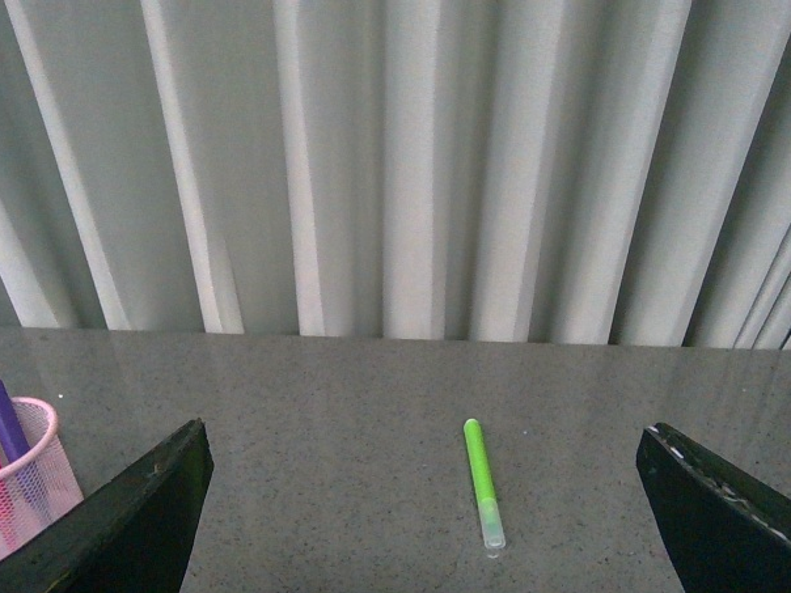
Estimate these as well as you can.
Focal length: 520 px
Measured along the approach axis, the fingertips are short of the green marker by 22cm.
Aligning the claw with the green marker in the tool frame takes 8cm right and 26cm down.
